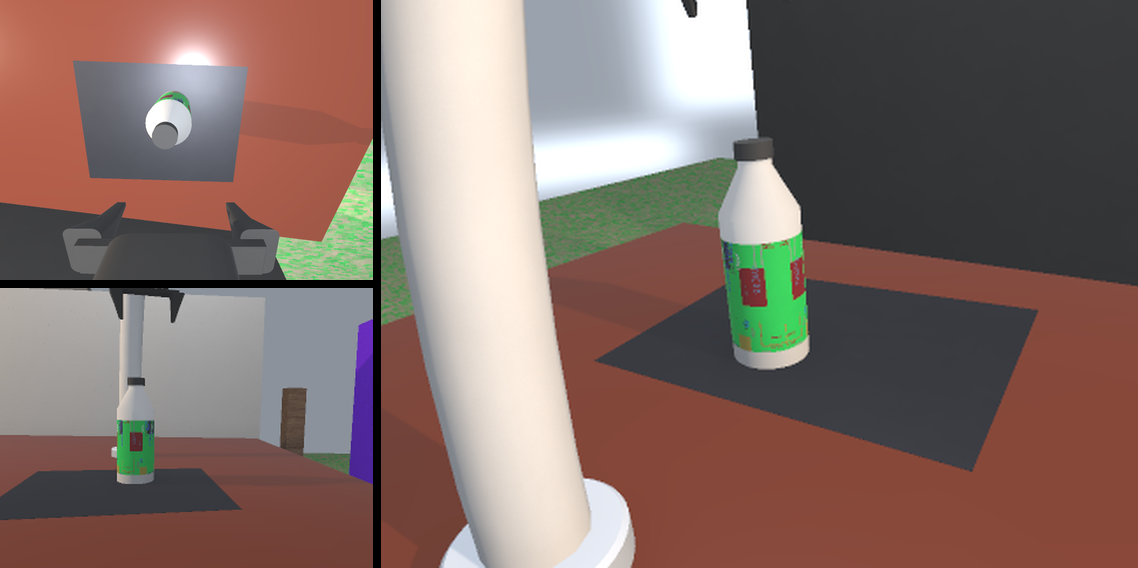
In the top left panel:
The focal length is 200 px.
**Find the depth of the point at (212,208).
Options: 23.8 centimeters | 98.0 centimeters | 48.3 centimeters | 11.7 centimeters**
48.3 centimeters

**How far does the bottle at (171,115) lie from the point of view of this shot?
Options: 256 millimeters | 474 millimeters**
256 millimeters

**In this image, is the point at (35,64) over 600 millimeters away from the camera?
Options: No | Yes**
No

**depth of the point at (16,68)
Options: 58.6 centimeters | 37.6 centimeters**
37.6 centimeters

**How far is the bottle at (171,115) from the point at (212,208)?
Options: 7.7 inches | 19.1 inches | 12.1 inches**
12.1 inches

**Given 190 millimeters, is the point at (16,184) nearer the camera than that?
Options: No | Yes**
No

